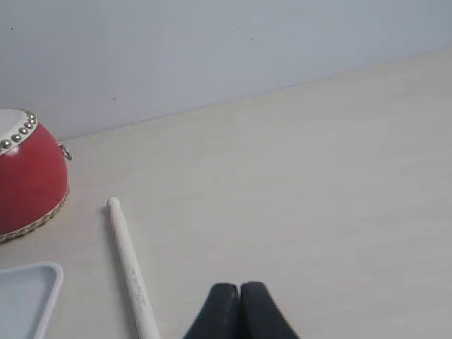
L/R of the drum at <0, 164> w.r.t. gripper ... Left.
the drum at <0, 164> distance from lens ... 43.4 centimetres.
